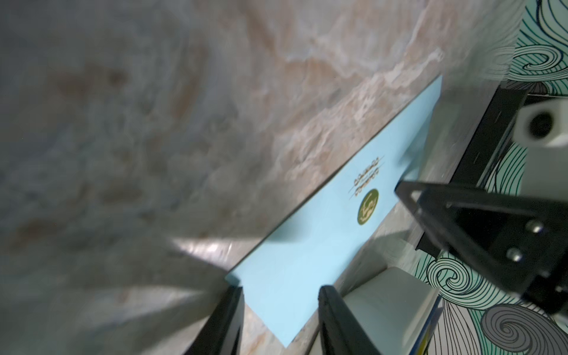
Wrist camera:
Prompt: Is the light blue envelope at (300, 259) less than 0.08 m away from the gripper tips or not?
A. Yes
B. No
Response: A

